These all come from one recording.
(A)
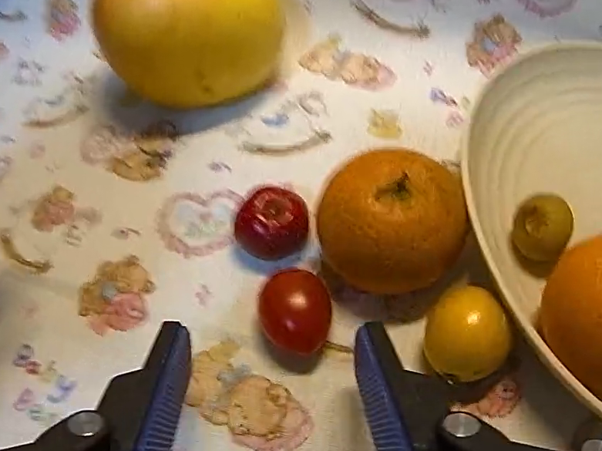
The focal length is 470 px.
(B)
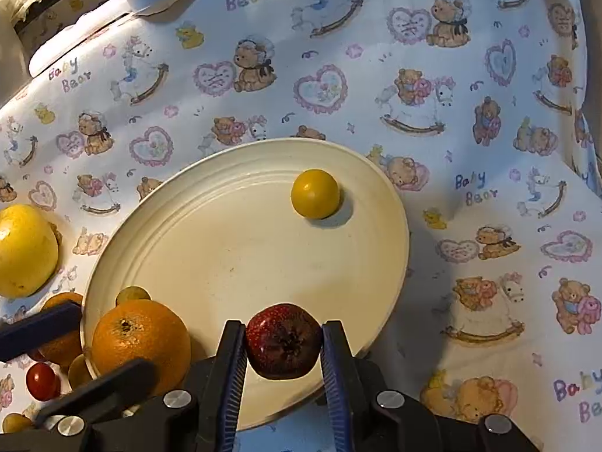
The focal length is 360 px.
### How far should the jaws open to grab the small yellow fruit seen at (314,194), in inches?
about 1.2 inches

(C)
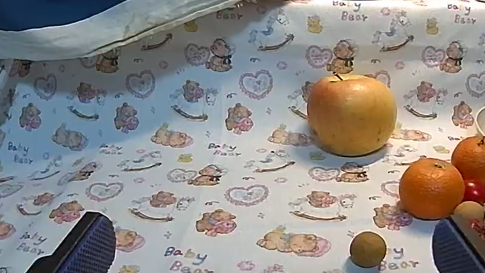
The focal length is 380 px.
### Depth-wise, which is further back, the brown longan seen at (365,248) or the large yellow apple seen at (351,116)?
the large yellow apple

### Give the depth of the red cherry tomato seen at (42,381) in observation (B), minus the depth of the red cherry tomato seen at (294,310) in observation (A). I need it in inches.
1.6 inches

